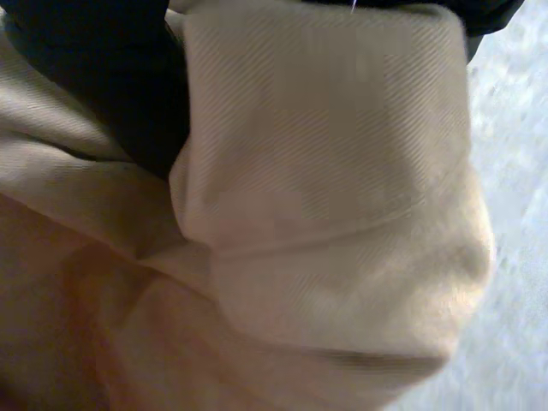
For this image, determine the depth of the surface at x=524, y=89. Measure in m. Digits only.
0.657

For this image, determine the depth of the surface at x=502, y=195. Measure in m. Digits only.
0.592

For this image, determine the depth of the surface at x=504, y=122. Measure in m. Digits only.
0.632

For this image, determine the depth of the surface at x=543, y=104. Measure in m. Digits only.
0.650

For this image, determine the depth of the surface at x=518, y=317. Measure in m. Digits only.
0.542

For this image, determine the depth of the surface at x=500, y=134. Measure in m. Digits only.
0.624

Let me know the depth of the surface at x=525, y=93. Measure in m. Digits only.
0.655

